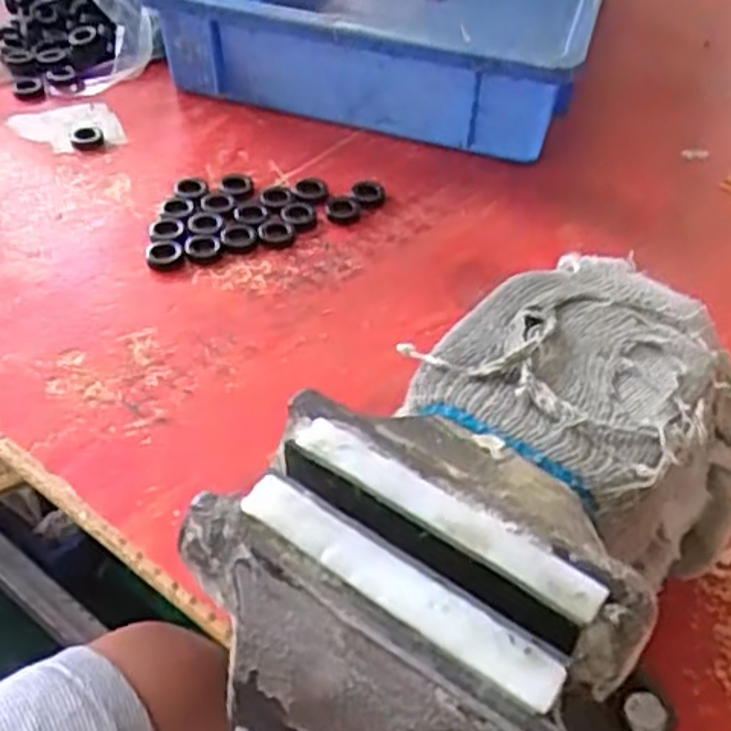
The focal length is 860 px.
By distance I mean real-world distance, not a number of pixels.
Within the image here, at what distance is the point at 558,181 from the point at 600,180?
0.03 m

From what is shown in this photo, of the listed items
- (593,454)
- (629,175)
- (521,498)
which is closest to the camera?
(521,498)

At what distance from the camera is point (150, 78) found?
607 millimetres

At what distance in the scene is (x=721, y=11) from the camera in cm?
73.4

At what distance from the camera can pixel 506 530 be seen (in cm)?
20.5

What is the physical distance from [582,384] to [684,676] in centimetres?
13.2

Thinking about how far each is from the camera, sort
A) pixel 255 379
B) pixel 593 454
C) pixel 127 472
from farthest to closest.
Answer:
pixel 255 379
pixel 127 472
pixel 593 454

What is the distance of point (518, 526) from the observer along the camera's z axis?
206mm

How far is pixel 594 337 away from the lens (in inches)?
10.68

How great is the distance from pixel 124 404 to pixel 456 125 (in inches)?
10.88

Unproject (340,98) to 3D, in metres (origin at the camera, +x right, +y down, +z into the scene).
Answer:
(-0.017, -0.177, 0.561)

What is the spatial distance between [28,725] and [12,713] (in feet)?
0.04

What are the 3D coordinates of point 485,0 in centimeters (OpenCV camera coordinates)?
(10.8, -32.8, 75.6)

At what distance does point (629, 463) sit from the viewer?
237 millimetres

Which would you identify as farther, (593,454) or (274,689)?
(593,454)

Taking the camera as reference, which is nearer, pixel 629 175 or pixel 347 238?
pixel 347 238

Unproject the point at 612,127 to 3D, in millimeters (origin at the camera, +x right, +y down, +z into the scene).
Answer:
(169, -162, 575)

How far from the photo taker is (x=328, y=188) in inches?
20.37

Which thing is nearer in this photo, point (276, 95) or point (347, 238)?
point (347, 238)

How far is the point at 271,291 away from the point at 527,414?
0.777ft

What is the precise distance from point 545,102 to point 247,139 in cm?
19.3

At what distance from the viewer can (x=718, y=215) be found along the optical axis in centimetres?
52.5

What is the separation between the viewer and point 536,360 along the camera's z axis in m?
0.26
